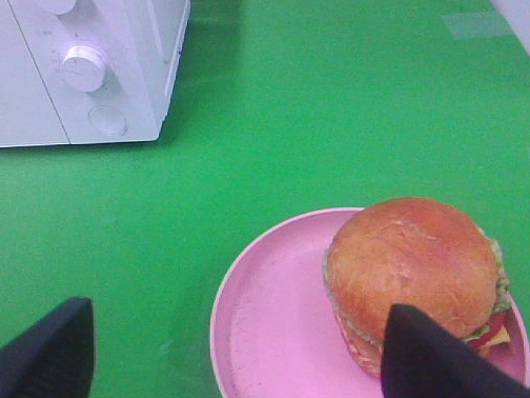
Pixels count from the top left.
Question: Of the two upright gridlines in a rule-of-thirds overlay, which one, left or right, is closer to the burger @ 412,273?
Answer: right

Question: To keep clear of the burger @ 412,273, should the operator jog the gripper to the right or left, as seen in the camera image?
Answer: left

